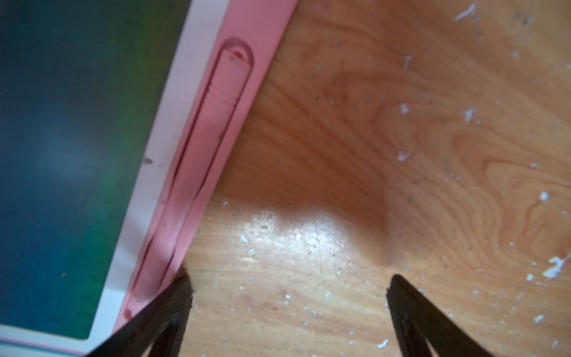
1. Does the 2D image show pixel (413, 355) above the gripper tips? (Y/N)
N
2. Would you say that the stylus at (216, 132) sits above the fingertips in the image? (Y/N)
Y
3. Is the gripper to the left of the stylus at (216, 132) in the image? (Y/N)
N
